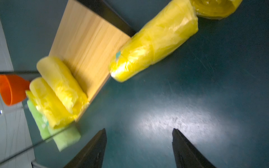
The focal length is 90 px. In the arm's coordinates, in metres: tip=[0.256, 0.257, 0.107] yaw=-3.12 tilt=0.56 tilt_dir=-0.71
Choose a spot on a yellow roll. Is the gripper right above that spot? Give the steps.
Yellow roll: at (154, 45)
Where the gripper would land: (158, 106)
Error right in the image ≈ 0.001 m
Error up in the image ≈ 0.095 m
Image right, in the arm's axes = (cos(yaw), sin(yaw)) = (cos(-3.12), sin(-3.12)) = (-1.000, -0.022)
Image up, in the arm's axes = (-sin(yaw), cos(yaw)) = (0.022, -1.000)
Move = error right * image right + error up * image up = 0.001 * (-1.000, -0.022) + 0.095 * (0.022, -1.000) = (0.001, -0.095) m
Goal = tip + move = (0.256, 0.257) + (0.001, -0.095) = (0.257, 0.162) m
Length of the move = sqrt(0.001^2 + (-0.095)^2) = 0.095 m
Lined up (within 0.02 m)? 0.095 >= 0.02, so no
